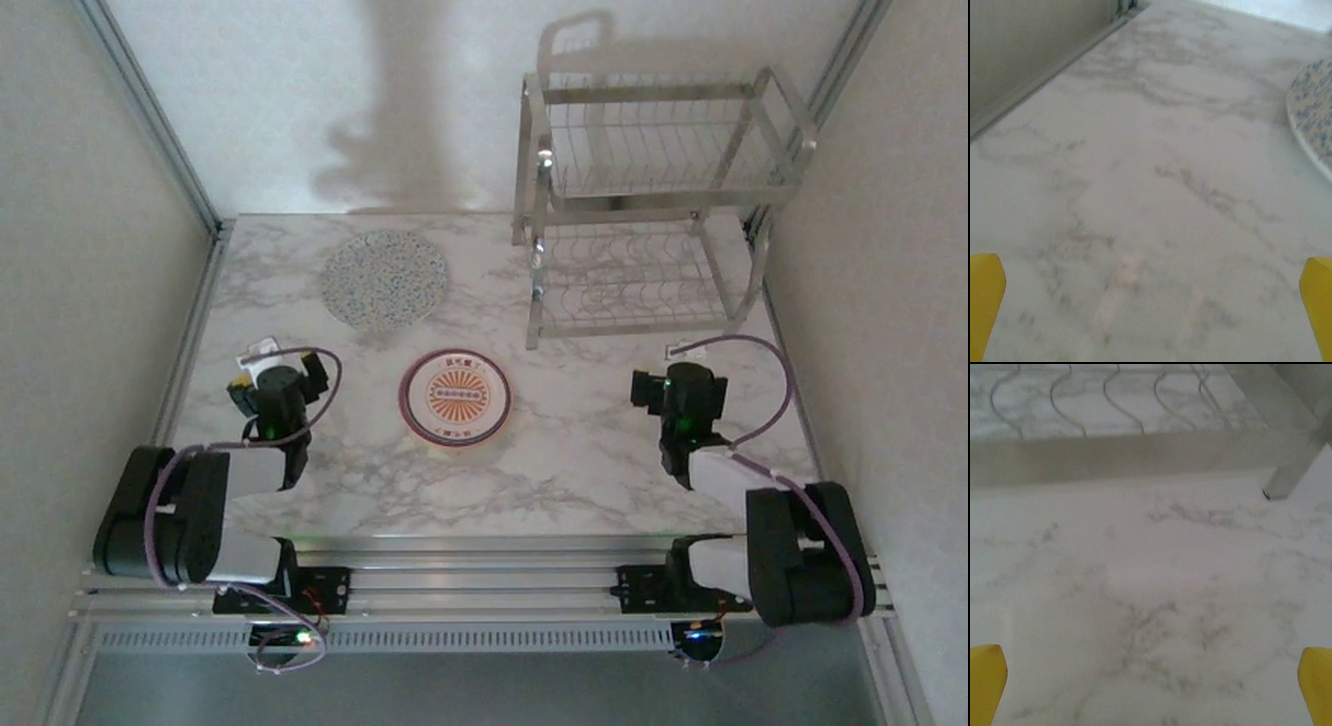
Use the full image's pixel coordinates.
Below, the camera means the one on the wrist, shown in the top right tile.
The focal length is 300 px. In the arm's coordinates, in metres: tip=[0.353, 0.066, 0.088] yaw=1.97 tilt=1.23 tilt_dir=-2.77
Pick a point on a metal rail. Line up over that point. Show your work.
Metal rail: pixel (1025, 92)
Going straight down, the gripper lands at: (1142, 331)
Error right in the image ≈ -0.124 m
Error up in the image ≈ 0.214 m
Image right, in the arm's axes = (cos(yaw), sin(yaw)) = (cos(1.97), sin(1.97)) = (-0.389, 0.921)
Image up, in the arm's axes = (-sin(yaw), cos(yaw)) = (-0.921, -0.389)
Move = error right × image right + error up × image up = -0.124 × (-0.389, 0.921) + 0.214 × (-0.921, -0.389) = (-0.149, -0.197) m
Goal = tip + move = (0.353, 0.066) + (-0.149, -0.197) = (0.204, -0.131) m
Distance to move = √((-0.149)² + (-0.197)²) = 0.247 m
Lined up to begin with (within 0.02 m)? 0.247 ≥ 0.02, so no
